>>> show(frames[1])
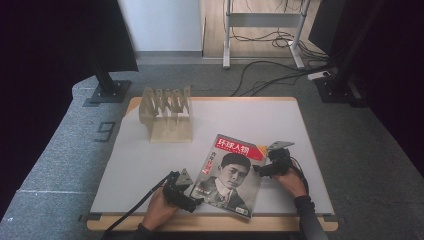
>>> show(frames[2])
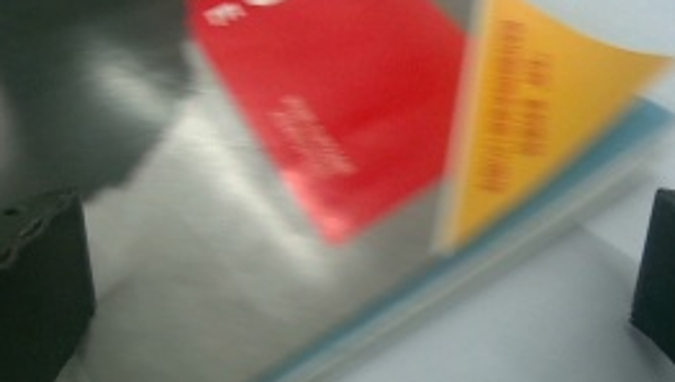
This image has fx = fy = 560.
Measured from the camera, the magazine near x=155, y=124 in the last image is 4 inches away.
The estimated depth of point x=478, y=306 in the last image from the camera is 4 inches.
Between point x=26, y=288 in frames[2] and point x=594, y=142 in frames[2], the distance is 4 inches.
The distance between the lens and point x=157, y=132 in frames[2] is 4 inches.
